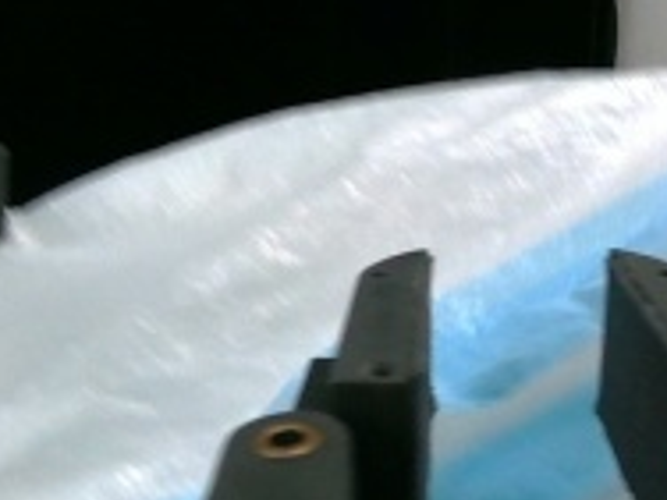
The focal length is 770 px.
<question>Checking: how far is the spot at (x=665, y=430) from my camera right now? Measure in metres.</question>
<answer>around 0.076m</answer>
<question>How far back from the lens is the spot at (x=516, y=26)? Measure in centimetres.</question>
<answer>around 161.4cm</answer>
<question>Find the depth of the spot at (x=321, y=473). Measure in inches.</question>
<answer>around 2.5in</answer>
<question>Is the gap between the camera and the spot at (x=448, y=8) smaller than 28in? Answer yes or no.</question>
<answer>no</answer>
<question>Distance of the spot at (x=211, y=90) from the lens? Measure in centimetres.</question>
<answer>around 136.7cm</answer>
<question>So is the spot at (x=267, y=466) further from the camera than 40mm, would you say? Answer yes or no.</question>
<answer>yes</answer>
